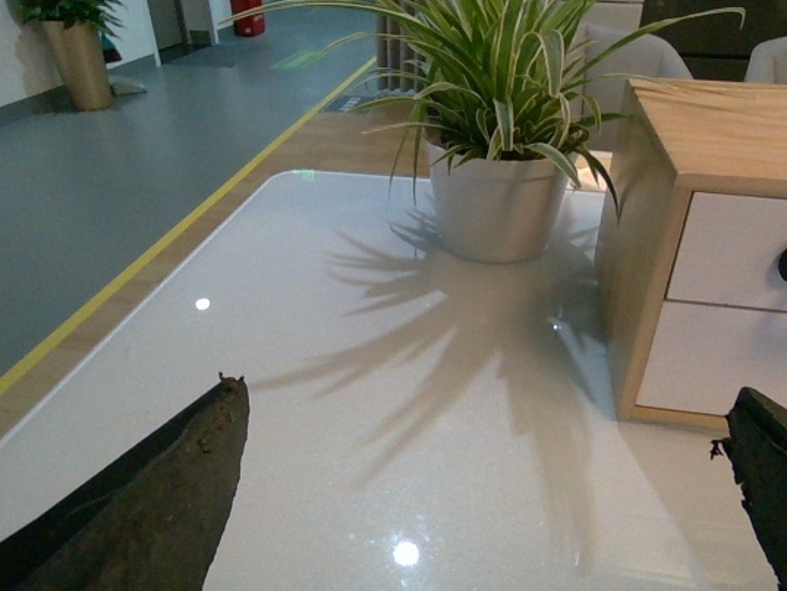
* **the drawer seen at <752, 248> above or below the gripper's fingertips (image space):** above
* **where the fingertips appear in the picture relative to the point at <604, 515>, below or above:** above
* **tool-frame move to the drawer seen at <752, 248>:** right by 19.3 cm, then down by 9.5 cm, then forward by 24.6 cm
